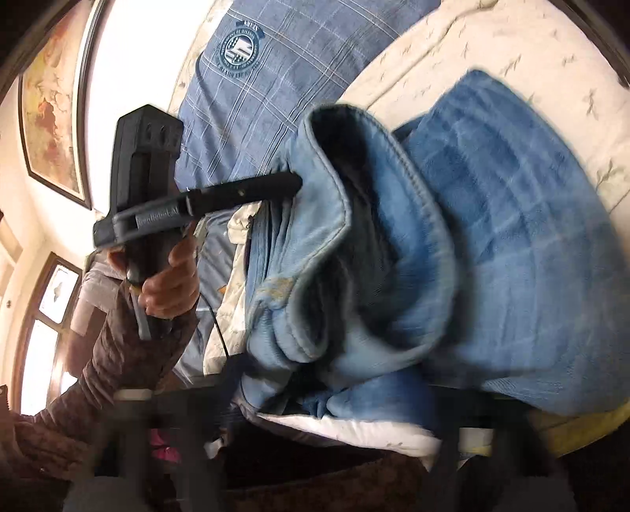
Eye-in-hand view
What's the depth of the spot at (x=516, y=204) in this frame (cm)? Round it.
That's 8 centimetres.
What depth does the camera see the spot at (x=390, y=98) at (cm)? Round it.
Close to 24 centimetres.
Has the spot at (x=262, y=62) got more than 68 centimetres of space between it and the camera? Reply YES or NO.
NO.
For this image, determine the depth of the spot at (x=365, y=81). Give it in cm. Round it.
About 32 centimetres from the camera.
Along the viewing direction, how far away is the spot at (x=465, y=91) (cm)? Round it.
I'd estimate 9 centimetres.
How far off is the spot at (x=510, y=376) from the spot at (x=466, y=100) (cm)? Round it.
Approximately 13 centimetres.
